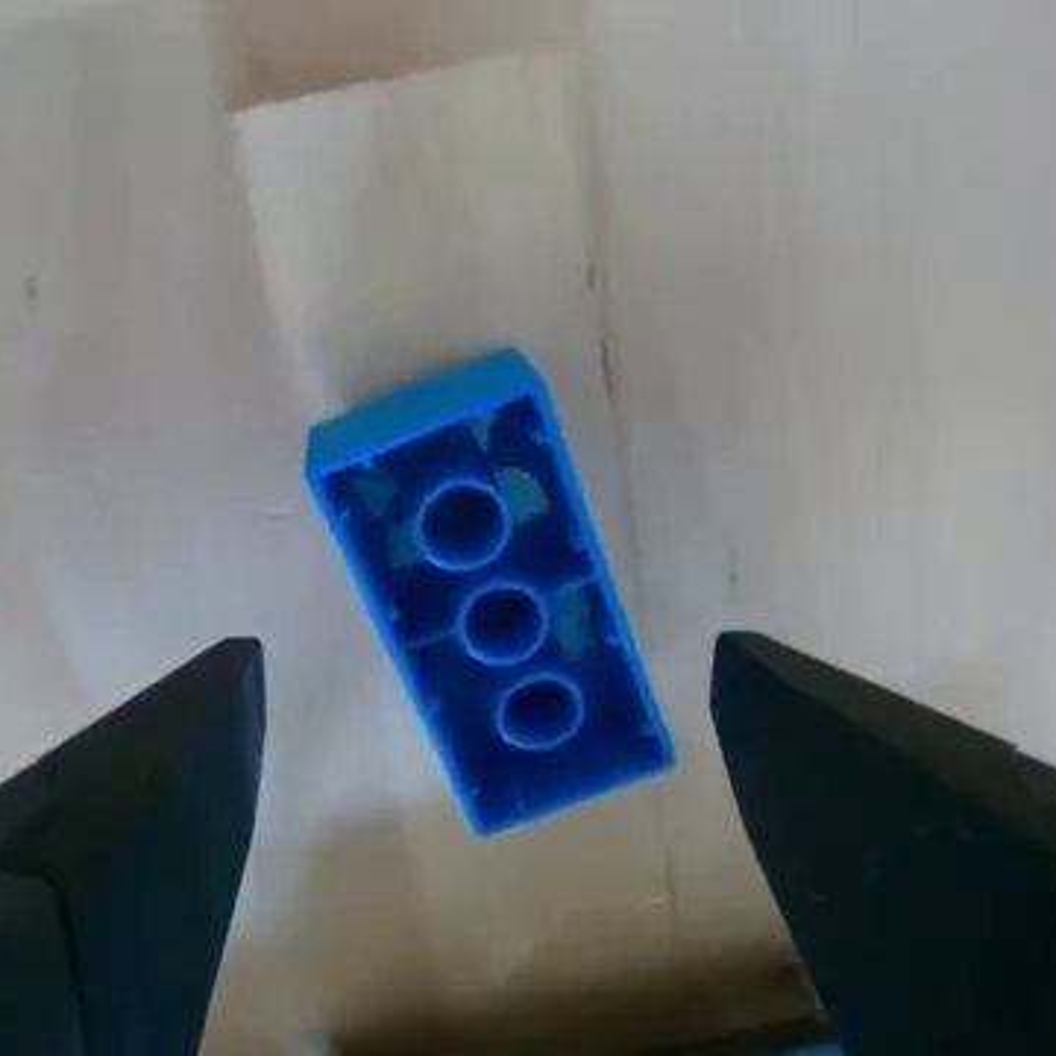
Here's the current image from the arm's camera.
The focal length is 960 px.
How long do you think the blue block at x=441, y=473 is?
7 centimeters
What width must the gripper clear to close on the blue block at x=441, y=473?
3 centimeters
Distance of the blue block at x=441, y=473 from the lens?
13 centimeters
